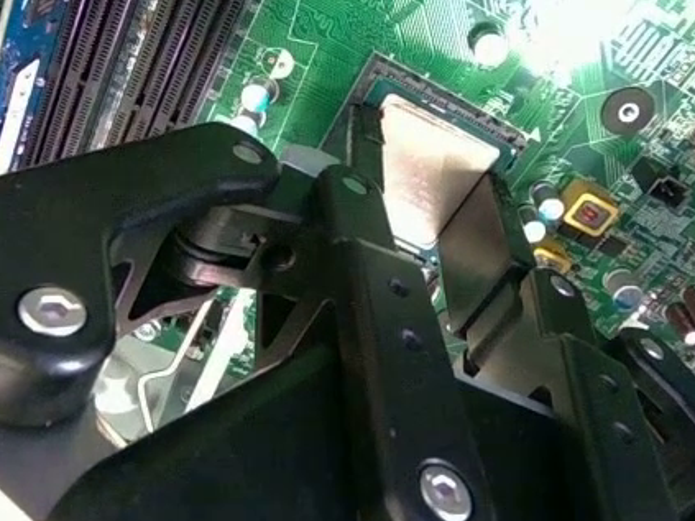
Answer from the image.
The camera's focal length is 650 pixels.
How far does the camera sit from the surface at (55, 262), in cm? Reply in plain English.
The distance between the lens and the surface at (55, 262) is 7.2 centimeters.

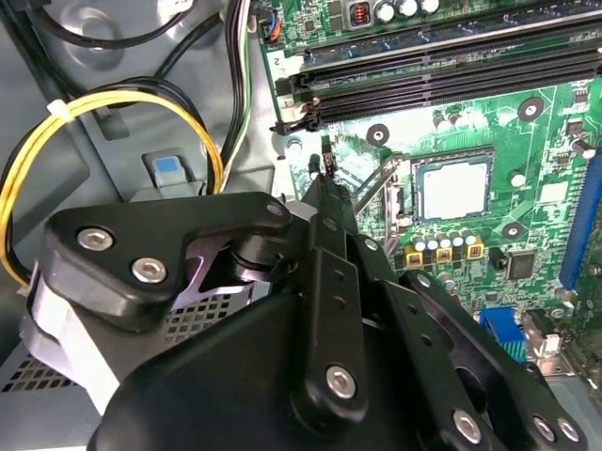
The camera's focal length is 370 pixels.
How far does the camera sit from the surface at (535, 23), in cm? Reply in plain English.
The distance between the lens and the surface at (535, 23) is 13.6 centimeters.

